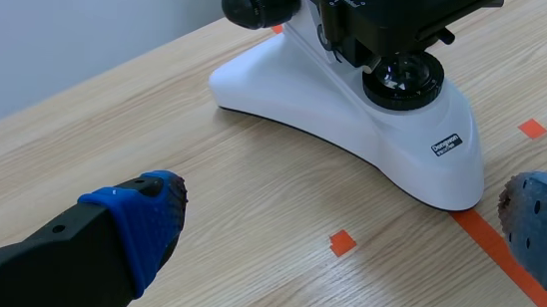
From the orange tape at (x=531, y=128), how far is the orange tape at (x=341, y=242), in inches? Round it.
8
